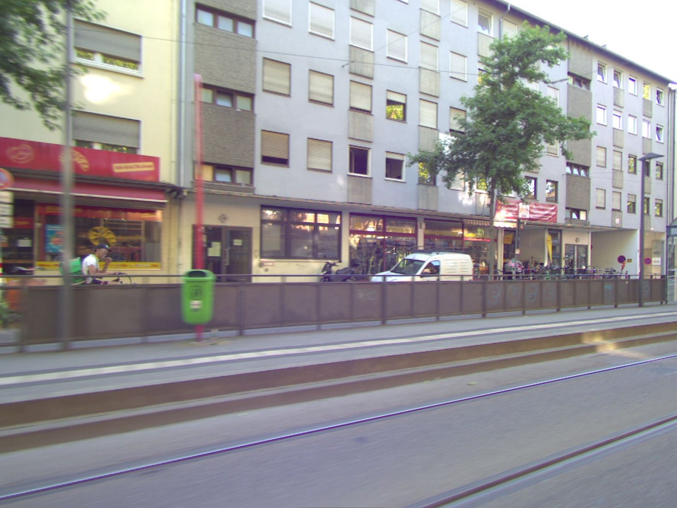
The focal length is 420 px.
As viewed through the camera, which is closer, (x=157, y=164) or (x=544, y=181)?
(x=157, y=164)

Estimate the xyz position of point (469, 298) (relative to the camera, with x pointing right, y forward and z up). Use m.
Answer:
(2.99, 9.45, -0.98)

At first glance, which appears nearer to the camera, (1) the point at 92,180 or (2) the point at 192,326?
(2) the point at 192,326

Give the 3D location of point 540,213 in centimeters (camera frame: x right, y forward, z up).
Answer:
(1122, 2305, 219)

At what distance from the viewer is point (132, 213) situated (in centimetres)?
1432

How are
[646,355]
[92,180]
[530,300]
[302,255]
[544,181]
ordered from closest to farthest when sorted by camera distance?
[646,355] < [530,300] < [92,180] < [302,255] < [544,181]

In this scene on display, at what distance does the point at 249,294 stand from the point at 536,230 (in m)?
23.4

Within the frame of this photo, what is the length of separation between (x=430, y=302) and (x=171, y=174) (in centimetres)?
1060

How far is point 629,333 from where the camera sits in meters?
8.06

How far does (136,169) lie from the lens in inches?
537

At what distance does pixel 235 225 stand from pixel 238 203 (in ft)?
2.72

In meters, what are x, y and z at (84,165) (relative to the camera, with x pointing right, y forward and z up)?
(-7.78, 12.95, 2.61)

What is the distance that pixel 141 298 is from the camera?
239 inches

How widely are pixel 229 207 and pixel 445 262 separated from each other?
8261mm

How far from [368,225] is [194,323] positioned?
13.7m

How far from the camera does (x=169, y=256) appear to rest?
14.8 m

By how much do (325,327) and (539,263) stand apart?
57.0 feet

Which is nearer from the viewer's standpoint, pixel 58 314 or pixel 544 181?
pixel 58 314

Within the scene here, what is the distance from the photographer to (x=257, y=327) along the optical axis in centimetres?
737

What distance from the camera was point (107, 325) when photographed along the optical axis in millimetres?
5890

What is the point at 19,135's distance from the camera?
12.8m

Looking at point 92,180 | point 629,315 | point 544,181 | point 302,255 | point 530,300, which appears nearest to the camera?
point 629,315

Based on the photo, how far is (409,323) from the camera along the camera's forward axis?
787cm
